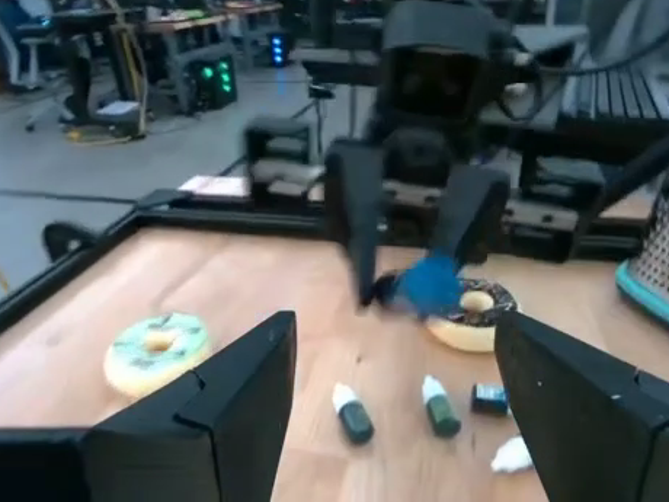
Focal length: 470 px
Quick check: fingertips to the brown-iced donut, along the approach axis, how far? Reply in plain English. The brown-iced donut: 23.9cm.
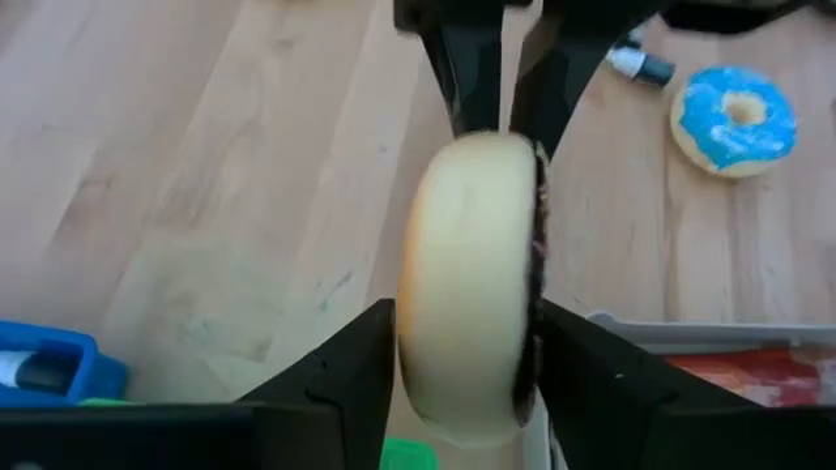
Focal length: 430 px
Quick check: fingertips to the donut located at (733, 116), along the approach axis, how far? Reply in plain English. The donut located at (733, 116): 20.2cm.
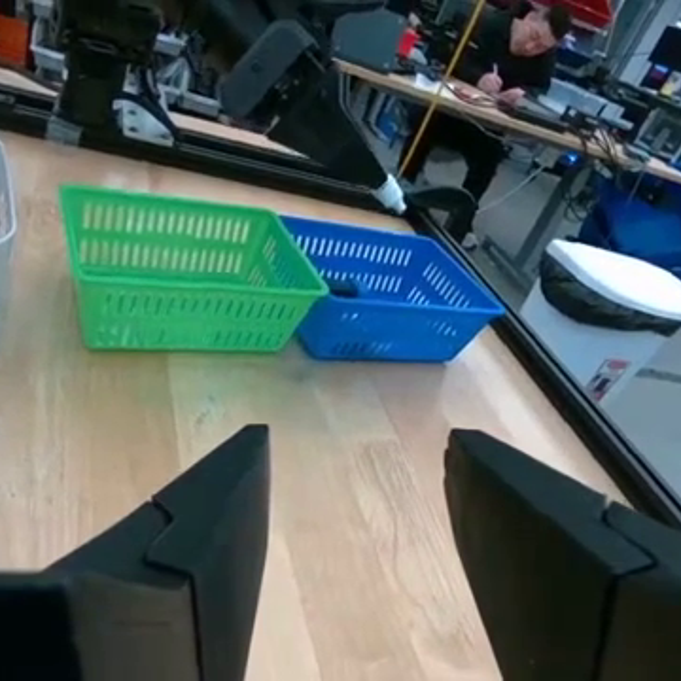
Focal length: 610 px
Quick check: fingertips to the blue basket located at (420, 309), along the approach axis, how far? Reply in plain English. The blue basket located at (420, 309): 29.6cm.
